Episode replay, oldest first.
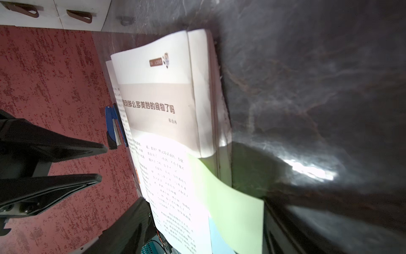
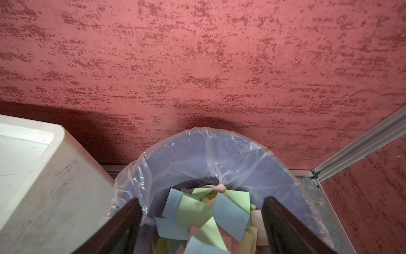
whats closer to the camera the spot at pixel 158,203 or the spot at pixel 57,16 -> The spot at pixel 57,16.
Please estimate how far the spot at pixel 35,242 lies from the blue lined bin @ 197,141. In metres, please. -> About 0.265 m.
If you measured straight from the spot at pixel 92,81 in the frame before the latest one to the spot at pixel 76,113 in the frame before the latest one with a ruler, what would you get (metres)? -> About 0.136 m.
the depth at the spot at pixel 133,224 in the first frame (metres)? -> About 0.077 m.
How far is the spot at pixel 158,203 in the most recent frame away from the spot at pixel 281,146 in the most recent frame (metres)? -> About 0.355 m.
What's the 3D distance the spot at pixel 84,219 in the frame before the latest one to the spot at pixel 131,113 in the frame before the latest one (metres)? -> About 0.714 m.
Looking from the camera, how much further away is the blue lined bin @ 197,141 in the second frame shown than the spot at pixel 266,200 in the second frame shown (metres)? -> About 0.153 m.
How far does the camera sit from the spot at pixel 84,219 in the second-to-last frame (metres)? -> About 0.609 m.
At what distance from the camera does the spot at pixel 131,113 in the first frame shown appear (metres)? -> About 0.176 m.
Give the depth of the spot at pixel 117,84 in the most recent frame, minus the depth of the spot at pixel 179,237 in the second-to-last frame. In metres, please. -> 0.070 m.
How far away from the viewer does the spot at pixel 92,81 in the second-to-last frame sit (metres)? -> About 0.595 m.
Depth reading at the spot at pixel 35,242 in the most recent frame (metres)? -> About 0.200 m.
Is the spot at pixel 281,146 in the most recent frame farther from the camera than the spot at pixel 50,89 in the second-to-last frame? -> No.
